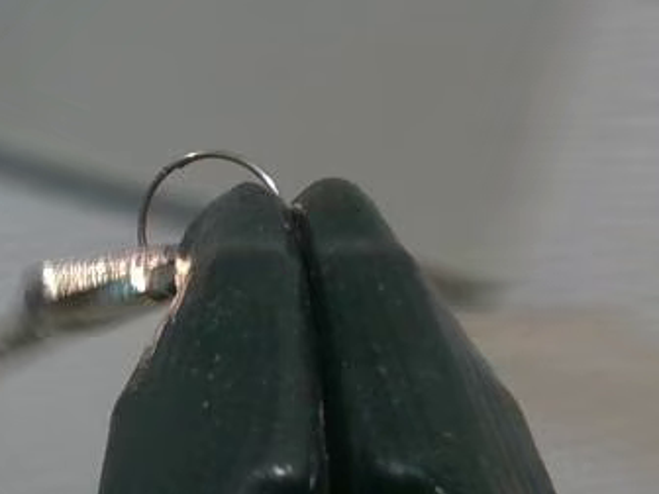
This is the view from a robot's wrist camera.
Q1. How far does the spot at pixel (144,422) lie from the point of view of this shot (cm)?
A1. Approx. 6.1 cm

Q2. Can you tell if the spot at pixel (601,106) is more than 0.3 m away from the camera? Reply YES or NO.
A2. NO

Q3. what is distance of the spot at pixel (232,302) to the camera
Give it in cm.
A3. Approx. 6.8 cm

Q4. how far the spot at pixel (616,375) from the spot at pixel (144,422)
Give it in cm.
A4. Approx. 17.5 cm

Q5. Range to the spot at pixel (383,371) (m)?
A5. Approx. 0.065 m

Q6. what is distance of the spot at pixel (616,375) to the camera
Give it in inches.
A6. Approx. 8.4 in

